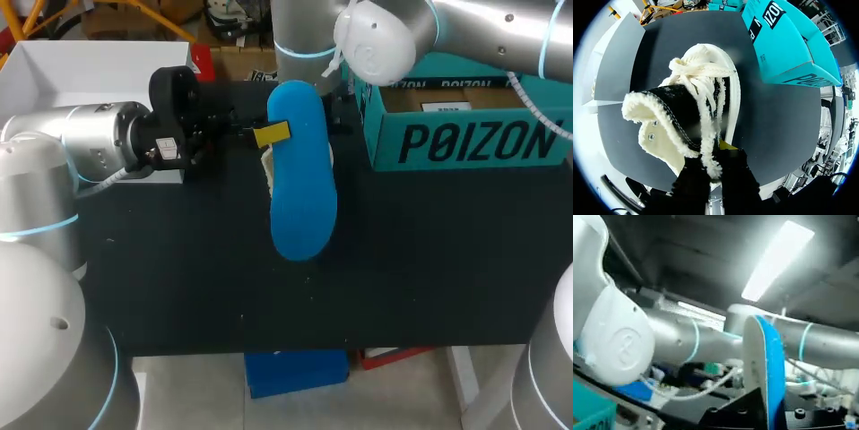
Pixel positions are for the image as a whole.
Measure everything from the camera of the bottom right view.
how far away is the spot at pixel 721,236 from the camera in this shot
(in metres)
I'd say 2.600m.
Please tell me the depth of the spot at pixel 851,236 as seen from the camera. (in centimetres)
I'd estimate 172.4cm.
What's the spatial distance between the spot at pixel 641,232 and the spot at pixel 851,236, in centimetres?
That's roughly 314.2cm.
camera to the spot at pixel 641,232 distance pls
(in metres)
It's about 3.158m away.
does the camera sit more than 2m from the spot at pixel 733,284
yep
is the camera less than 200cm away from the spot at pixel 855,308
nope
